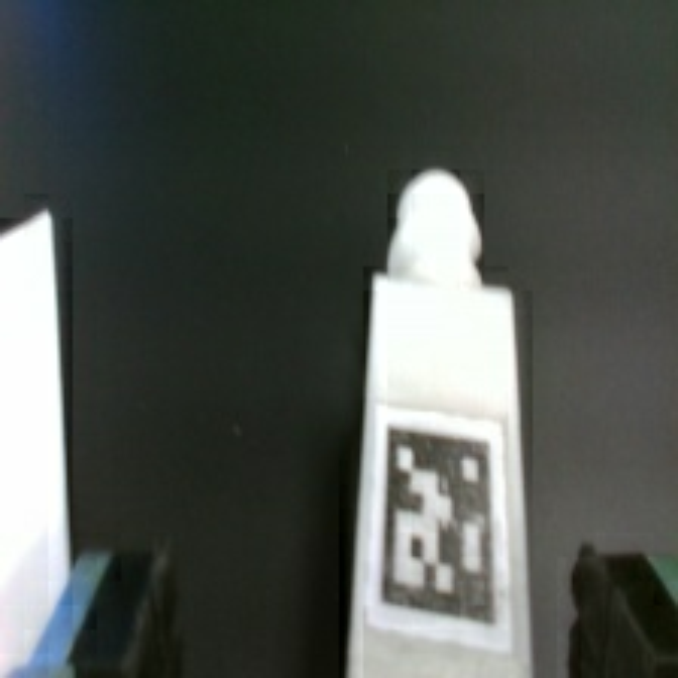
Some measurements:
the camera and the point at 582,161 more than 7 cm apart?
Yes.

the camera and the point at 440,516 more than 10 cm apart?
No.

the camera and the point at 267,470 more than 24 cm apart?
No.

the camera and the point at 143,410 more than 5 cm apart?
Yes.

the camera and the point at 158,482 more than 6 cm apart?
Yes.

